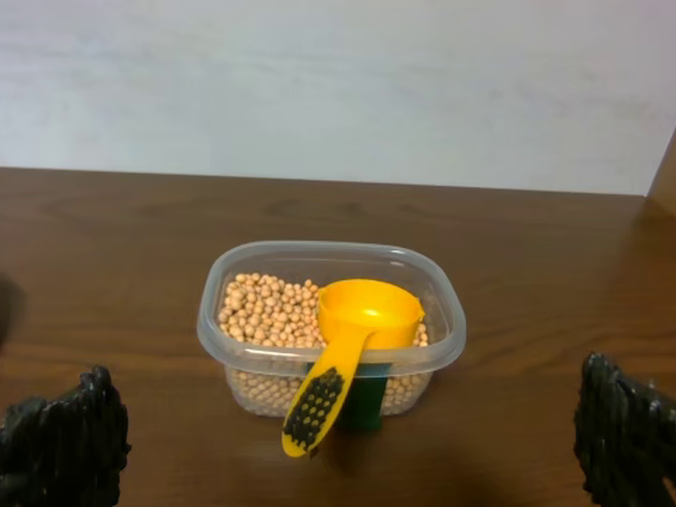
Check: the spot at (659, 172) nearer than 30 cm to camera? No
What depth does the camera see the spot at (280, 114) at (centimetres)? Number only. 57.2
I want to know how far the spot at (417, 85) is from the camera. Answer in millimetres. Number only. 574
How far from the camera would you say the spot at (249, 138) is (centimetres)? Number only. 58.3
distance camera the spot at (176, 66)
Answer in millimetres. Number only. 529
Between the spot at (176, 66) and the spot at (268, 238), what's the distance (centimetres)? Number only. 23.7
